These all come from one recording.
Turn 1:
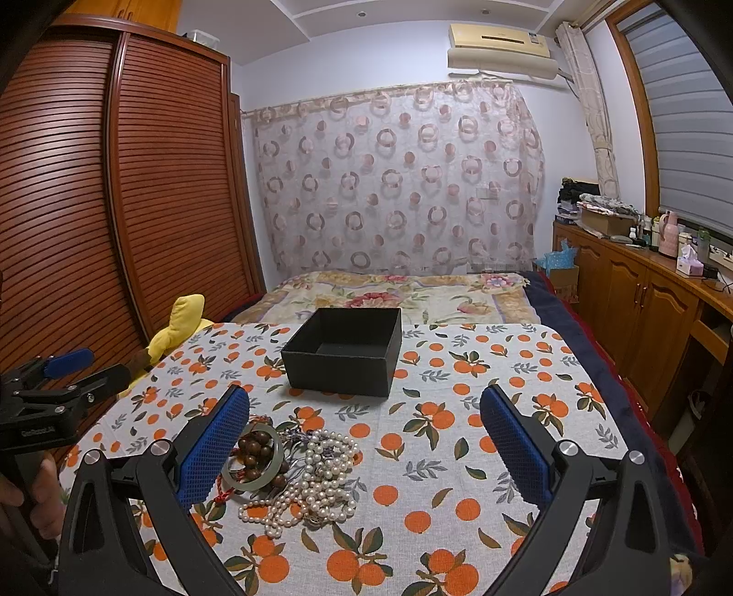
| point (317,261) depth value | 234.5 centimeters |
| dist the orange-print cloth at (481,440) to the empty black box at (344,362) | 16.8 centimeters |
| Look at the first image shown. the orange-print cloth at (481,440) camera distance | 23.8 centimeters |
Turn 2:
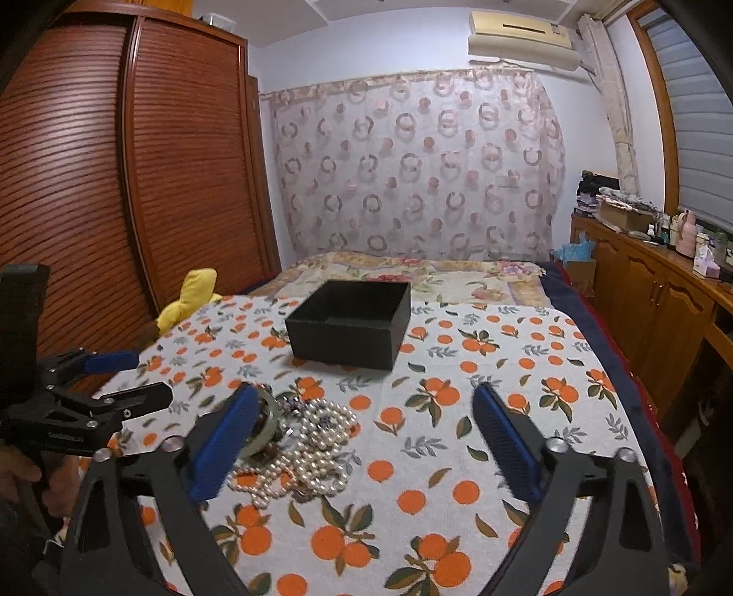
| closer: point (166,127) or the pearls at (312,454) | The pearls at (312,454) |
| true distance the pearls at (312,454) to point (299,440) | 1.8 centimeters |
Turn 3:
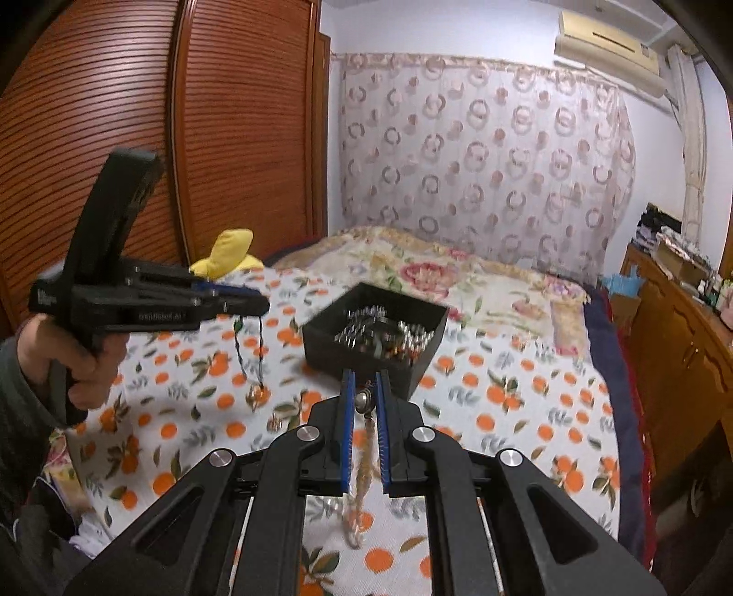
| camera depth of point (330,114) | 190.4 centimeters |
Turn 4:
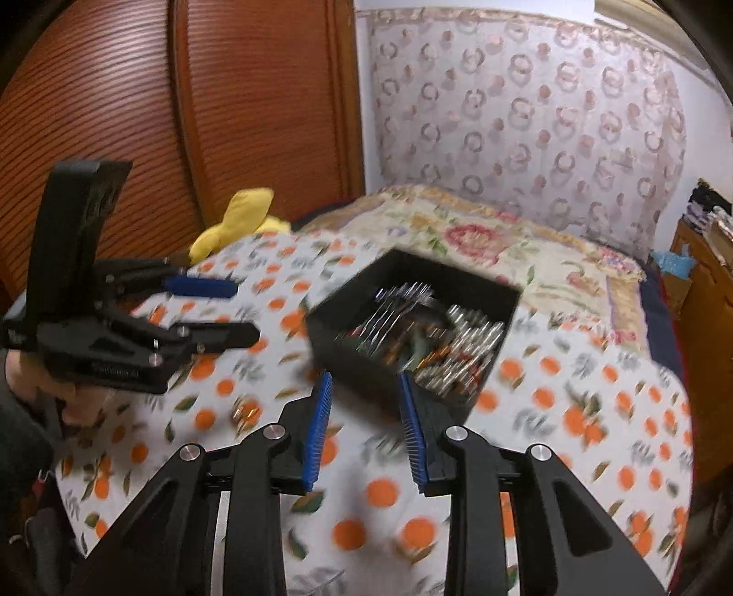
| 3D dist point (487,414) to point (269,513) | 18.2 centimeters |
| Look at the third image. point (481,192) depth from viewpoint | 179.0 centimeters |
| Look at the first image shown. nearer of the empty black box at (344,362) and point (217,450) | Point (217,450) |
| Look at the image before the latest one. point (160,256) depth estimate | 75.6 centimeters |
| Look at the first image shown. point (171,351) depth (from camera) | 61.5 centimeters |
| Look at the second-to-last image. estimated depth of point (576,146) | 127.0 centimeters |
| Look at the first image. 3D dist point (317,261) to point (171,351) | 180.9 centimeters |
